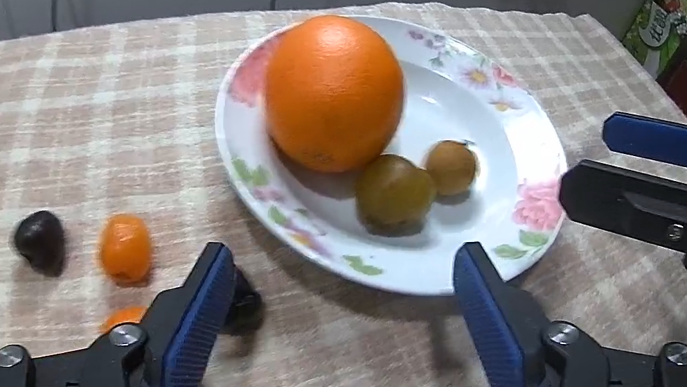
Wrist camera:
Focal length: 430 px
<question>Dragging the flowered plate seen at (462, 96) to the left in the image: toward the centre or away from the centre?</question>
<answer>toward the centre</answer>
<question>Would the smaller tan round fruit seen at (450, 162) have to shift right in the image to move horizontally toward the large orange seen at (335, 78)?</question>
<answer>no</answer>
<question>Scanning this photo from bottom to top, which do you reach first, the large orange seen at (335, 78) or the smaller tan round fruit seen at (450, 162)?</question>
<answer>the smaller tan round fruit</answer>
<question>From the camera's view, does putting your hand on the right side of the large orange seen at (335, 78) and pushing move the large orange seen at (335, 78) toward the smaller tan round fruit seen at (450, 162)?</question>
<answer>no</answer>
<question>If you covered the left half of this photo with your hand, would most of the flowered plate seen at (462, 96) still be visible?</question>
<answer>yes</answer>
